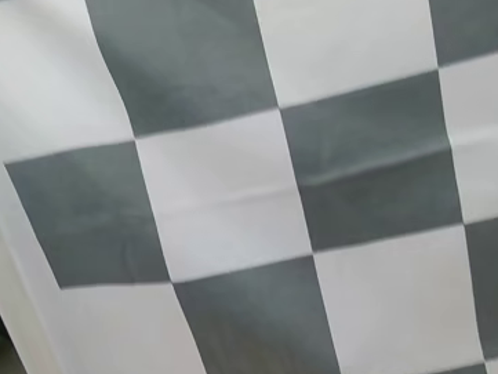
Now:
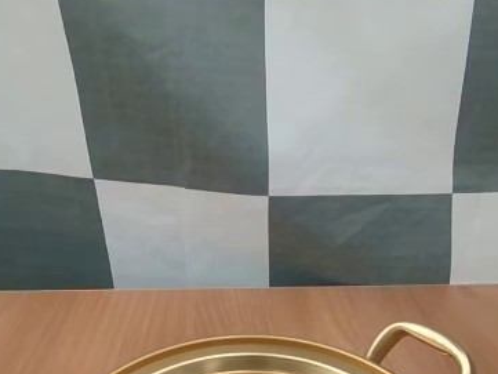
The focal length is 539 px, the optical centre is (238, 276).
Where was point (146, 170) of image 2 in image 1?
out of view
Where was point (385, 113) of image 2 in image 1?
[419, 318]
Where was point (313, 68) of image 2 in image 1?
[358, 299]
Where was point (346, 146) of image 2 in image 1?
[395, 346]
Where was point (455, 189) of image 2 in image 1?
[486, 358]
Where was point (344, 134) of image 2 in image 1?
[391, 338]
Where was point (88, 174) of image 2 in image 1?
out of view
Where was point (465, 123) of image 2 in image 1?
[481, 312]
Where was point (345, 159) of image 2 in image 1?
[396, 354]
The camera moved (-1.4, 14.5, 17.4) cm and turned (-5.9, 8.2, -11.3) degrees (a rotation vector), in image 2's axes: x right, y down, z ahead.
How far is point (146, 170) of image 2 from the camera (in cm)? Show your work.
Match in image 1: out of view, so can't triangulate
Depth by eye ≈ 45.7 cm
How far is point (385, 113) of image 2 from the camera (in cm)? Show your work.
Match in image 1: (419, 318)
Lens distortion: small
Without the rotation = (419, 318) rotated by (5.9, -8.2, 11.3) degrees = (330, 288)
Disparity in y = 288 - 113 = 175 px
Pixels from centre = 288 - 276 = 12 px
Depth = (focal length · move down - pixels from centre · move ahead) / disparity = (539 · 14.5 - 12 · 17.4) / 175 = (7815.5 - 208.8) / 175 = 7606.7 / 175 = 43.5 cm
